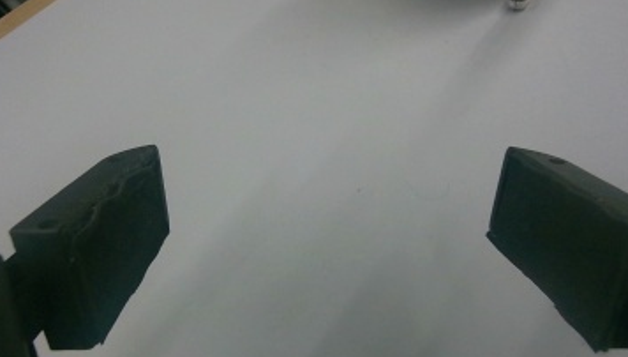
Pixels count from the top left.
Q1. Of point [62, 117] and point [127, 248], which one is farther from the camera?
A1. Point [62, 117]

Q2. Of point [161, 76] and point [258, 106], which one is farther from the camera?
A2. Point [161, 76]

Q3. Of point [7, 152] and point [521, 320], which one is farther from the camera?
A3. Point [7, 152]

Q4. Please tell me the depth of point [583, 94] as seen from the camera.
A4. About 17.4 centimeters

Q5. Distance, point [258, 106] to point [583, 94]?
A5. About 15.7 centimeters

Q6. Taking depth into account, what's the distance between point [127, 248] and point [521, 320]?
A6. About 12.4 centimeters

